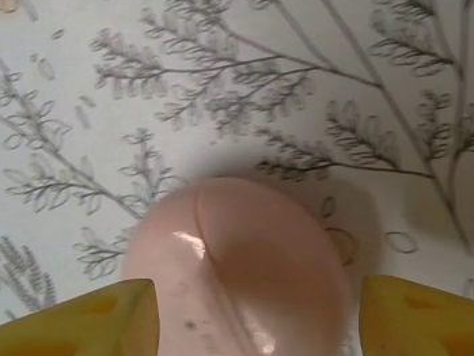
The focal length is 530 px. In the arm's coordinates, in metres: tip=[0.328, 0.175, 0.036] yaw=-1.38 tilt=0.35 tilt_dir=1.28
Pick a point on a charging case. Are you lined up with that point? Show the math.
Charging case: at (242, 291)
Where the gripper would land: (275, 268)
Offset right in the picture ≈ -0.006 m
Offset up in the picture ≈ -0.006 m
Picture right, in the arm's axes = (cos(yaw), sin(yaw)) = (cos(-1.38), sin(-1.38)) = (0.190, -0.982)
Picture up, in the arm's axes = (-sin(yaw), cos(yaw)) = (0.982, 0.190)
Move = offset right × picture right + offset up × picture up = -0.006 × (0.190, -0.982) + (-0.006) × (0.982, 0.190) = (-0.007, 0.005) m
Target = tip + move = (0.328, 0.175) + (-0.007, 0.005) = (0.321, 0.180) m
Distance to move = √((-0.007)² + 0.005²) = 0.009 m
Lined up (within 0.02 m)? 0.009 < 0.02, so yes
